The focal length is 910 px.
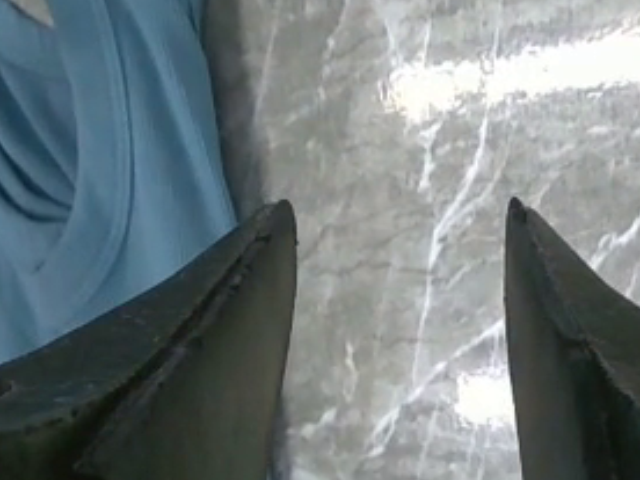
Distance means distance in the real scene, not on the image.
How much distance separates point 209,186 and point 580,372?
0.784 ft

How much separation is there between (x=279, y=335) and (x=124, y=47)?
0.20m

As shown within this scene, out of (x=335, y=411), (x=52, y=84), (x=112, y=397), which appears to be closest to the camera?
(x=112, y=397)

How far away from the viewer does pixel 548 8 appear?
23.9cm

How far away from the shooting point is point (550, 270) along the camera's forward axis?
11.2cm

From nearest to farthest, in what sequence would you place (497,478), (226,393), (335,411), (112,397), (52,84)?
1. (112,397)
2. (226,393)
3. (497,478)
4. (335,411)
5. (52,84)

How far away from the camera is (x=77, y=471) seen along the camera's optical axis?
0.07 m

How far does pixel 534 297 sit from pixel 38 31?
317 millimetres

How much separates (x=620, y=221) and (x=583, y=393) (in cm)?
17.1

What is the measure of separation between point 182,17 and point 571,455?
253mm

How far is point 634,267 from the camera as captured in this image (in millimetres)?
238

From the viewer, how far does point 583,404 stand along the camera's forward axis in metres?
0.08

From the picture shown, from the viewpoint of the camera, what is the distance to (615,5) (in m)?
0.23

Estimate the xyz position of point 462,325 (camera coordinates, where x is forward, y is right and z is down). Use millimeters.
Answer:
(275, 43, 25)

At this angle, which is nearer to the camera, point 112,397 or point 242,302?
point 112,397

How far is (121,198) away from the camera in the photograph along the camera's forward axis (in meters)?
0.33

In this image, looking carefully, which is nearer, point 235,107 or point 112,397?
point 112,397

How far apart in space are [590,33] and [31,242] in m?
0.25

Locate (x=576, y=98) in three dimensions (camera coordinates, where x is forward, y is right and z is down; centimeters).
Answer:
(23.9, 6.9, -3.8)

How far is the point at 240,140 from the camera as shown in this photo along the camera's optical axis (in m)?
0.32

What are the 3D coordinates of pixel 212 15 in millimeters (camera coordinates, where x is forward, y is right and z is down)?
(319, -38, -79)

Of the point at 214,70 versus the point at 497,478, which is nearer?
the point at 497,478

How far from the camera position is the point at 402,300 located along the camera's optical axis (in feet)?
0.94
